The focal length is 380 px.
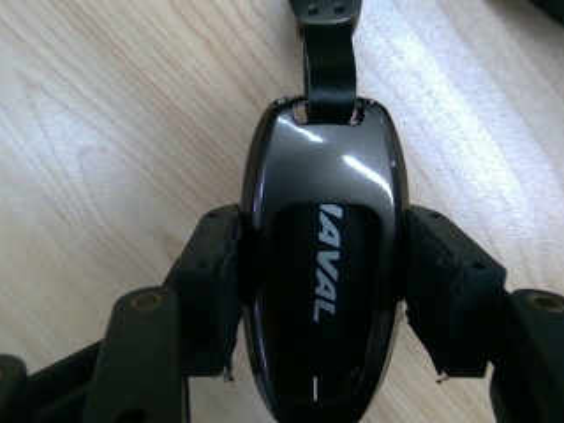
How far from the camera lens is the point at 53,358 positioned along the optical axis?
155mm

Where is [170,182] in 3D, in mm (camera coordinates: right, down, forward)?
(-39, -10, 136)

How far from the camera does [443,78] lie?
0.402 ft

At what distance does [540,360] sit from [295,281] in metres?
0.044

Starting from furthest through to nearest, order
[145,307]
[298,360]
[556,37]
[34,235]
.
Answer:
[34,235] → [556,37] → [298,360] → [145,307]

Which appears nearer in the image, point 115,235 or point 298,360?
point 298,360

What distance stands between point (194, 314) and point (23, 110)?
0.111 m

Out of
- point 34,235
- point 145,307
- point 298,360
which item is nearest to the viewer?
point 145,307

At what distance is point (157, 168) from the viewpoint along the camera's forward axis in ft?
0.443

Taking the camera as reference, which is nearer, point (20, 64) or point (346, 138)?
point (346, 138)

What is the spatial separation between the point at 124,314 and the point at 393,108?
102 millimetres

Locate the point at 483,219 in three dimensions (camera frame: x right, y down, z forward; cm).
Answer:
(7.0, 0.3, 13.1)

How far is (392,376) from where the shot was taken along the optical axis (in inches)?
5.78

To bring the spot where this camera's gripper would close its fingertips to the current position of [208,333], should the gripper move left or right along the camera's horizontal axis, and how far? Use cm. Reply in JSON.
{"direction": "left", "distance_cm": 2.4}

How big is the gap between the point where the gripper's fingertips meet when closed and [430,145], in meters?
0.051

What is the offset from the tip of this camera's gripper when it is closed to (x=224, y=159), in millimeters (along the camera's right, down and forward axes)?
(-30, -24, 20)

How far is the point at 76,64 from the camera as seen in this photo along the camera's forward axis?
129 mm

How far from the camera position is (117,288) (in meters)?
0.146

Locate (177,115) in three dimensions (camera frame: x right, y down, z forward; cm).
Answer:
(-3.6, -3.3, 13.1)

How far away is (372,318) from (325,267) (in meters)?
0.016

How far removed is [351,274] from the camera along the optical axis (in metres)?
0.080

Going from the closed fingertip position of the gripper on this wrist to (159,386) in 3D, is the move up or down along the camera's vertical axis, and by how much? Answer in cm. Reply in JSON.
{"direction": "down", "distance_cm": 1.7}

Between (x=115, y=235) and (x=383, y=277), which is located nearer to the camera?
(x=383, y=277)

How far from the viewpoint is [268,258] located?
82 mm

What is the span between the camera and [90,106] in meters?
0.132

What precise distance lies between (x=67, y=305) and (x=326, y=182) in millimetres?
124

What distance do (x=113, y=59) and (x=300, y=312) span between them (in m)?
0.105
